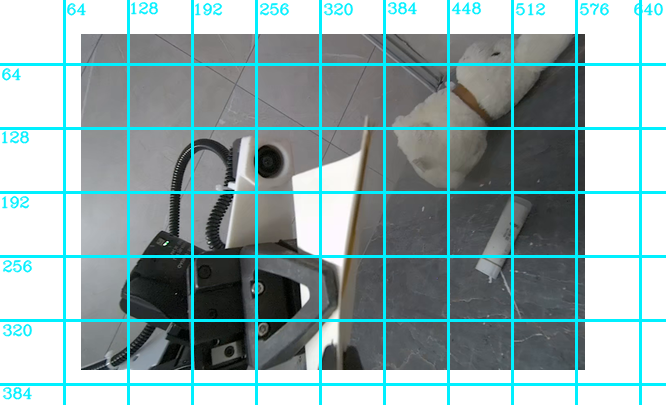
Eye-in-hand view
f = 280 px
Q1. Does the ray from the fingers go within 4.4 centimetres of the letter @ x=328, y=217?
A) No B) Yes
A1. B) Yes

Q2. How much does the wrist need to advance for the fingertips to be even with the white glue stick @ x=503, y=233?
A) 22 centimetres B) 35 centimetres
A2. A) 22 centimetres

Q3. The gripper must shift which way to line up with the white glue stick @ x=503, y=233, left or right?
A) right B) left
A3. A) right

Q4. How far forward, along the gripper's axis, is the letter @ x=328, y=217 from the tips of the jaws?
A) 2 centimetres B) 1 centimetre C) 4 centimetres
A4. C) 4 centimetres

